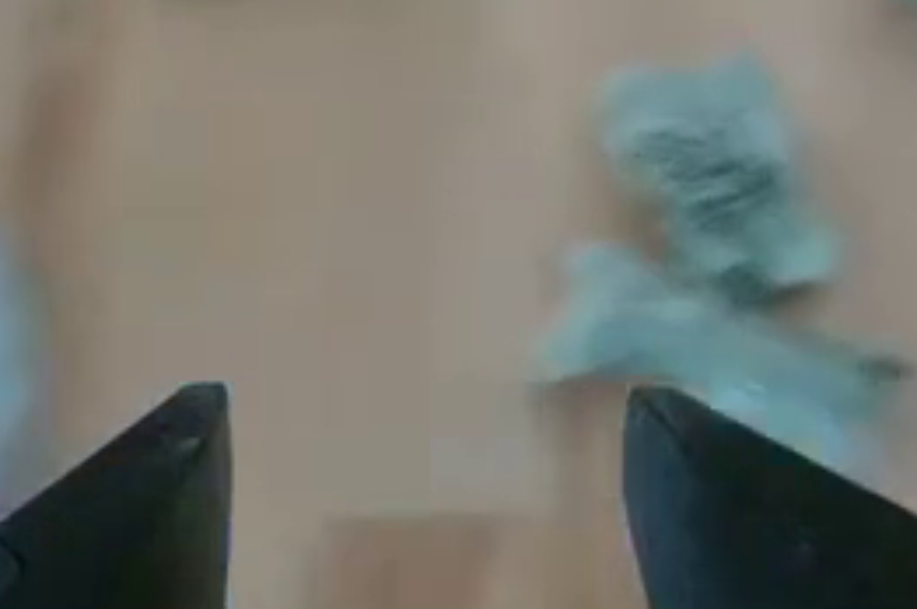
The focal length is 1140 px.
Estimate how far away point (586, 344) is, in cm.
19.2
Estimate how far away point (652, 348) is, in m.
0.19
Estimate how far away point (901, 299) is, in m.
0.19
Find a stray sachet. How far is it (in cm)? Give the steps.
Pixel: (694, 141)
Edges: (668, 70), (768, 297)
Span in pixels = √((768 − 668)² + (297 − 70)²) = 248 px
Real span ≈ 4.7 cm
Depth = focal length × real span ÷ span in pixels = 1140 × 4.7 ÷ 248 = 21.6 cm
